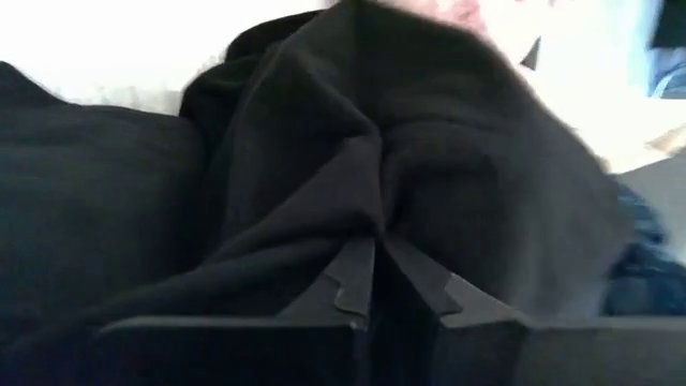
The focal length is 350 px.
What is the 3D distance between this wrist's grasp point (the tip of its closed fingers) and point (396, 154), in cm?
3.4

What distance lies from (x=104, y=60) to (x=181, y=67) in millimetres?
45

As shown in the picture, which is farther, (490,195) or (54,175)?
(54,175)

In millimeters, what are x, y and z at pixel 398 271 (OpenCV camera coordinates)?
(13, 18, 82)

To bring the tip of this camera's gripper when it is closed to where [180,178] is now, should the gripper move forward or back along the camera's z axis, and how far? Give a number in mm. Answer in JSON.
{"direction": "forward", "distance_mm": 86}

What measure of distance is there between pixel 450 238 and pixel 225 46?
8.53 inches

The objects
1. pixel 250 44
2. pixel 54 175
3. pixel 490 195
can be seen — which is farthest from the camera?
pixel 250 44

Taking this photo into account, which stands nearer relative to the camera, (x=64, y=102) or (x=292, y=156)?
(x=292, y=156)

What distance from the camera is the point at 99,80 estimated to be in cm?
21.8

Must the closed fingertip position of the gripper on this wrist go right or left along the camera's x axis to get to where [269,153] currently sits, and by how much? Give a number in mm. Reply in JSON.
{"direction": "left", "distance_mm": 38}

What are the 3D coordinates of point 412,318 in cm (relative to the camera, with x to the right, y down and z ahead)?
(1.5, 2.7, 7.5)

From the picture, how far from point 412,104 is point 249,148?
0.210ft

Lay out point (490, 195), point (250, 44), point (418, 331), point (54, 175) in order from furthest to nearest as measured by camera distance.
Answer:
point (250, 44) → point (54, 175) → point (490, 195) → point (418, 331)

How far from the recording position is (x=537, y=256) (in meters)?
0.114

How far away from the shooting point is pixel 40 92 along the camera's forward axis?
19.6 cm

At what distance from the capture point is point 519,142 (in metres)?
0.124

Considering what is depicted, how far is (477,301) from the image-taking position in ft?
0.210

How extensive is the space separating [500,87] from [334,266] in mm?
96

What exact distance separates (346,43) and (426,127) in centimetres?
4.9

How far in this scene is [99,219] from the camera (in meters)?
0.166

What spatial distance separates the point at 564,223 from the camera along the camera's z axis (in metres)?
0.124

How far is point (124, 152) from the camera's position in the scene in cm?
19.0

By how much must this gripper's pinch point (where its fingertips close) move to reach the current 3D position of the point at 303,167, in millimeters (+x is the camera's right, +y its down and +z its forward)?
(-25, -28, 22)

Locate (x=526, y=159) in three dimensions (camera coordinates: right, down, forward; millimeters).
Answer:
(65, -12, 123)

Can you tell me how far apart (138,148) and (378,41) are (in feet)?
0.475

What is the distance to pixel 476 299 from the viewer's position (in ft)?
0.214

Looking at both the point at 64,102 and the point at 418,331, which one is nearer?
the point at 418,331
